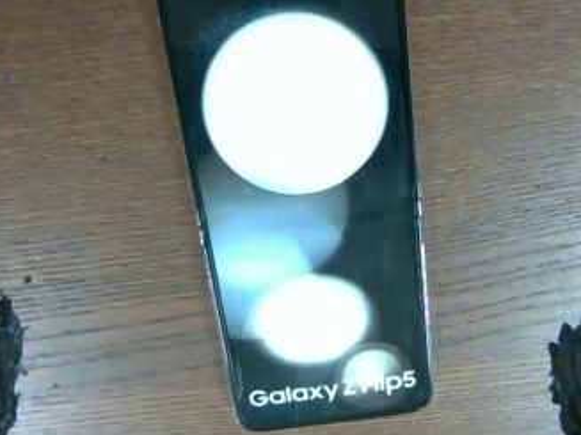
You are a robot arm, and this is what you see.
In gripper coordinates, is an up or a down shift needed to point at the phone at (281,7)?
You'd move up.
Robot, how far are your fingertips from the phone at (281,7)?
The phone at (281,7) is 109 mm away.
